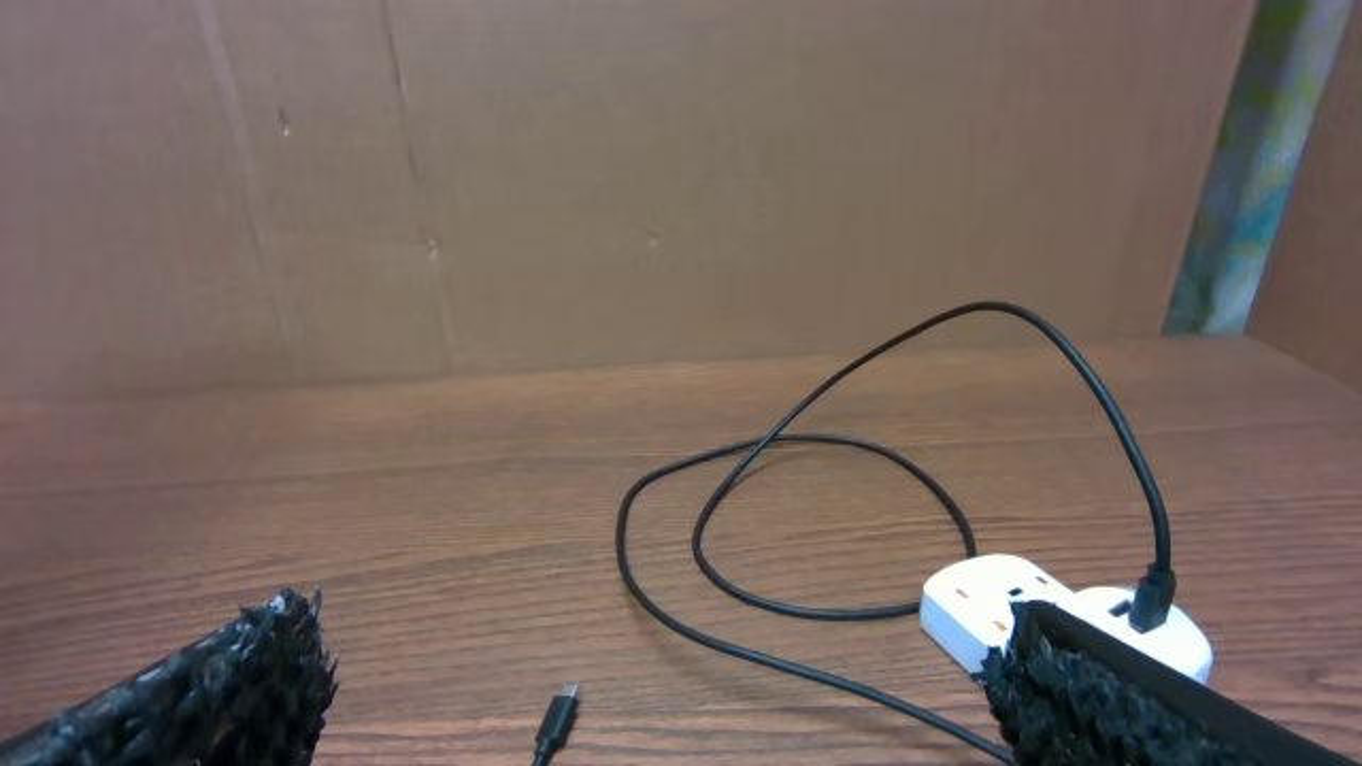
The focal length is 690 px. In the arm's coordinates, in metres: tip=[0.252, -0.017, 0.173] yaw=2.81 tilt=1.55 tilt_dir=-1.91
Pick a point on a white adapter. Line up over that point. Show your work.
White adapter: pixel (971, 592)
Where the gripper would land: below the picture
Offset right in the picture ≈ 0.133 m
Offset up in the picture ≈ 0.179 m
Picture right, in the arm's axes = (cos(yaw), sin(yaw)) = (cos(2.81), sin(2.81)) = (-0.946, 0.326)
Picture up, in the arm's axes = (-sin(yaw), cos(yaw)) = (-0.326, -0.946)
Move = offset right × picture right + offset up × picture up = 0.133 × (-0.946, 0.326) + 0.179 × (-0.326, -0.946) = (-0.184, -0.126) m
Target = tip + move = (0.252, -0.017) + (-0.184, -0.126) = (0.068, -0.143) m
Distance to move = √((-0.184)² + (-0.126)²) = 0.223 m
Lined up before moving (within 0.02 m)? 0.223 ≥ 0.02, so no
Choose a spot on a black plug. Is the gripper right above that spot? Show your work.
Black plug: pixel (1156, 588)
Where the gripper would land: below the picture
Offset right in the picture ≈ 0.171 m
Offset up in the picture ≈ 0.122 m
Picture right, in the arm's axes = (cos(yaw), sin(yaw)) = (cos(2.81), sin(2.81)) = (-0.946, 0.326)
Picture up, in the arm's axes = (-sin(yaw), cos(yaw)) = (-0.326, -0.946)
Move = offset right × picture right + offset up × picture up = 0.171 × (-0.946, 0.326) + 0.122 × (-0.326, -0.946) = (-0.202, -0.060) m
Target = tip + move = (0.252, -0.017) + (-0.202, -0.060) = (0.050, -0.077) m
Distance to move = √((-0.202)² + (-0.060)²) = 0.211 m
Lined up (within 0.02 m)? 0.211 ≥ 0.02, so no
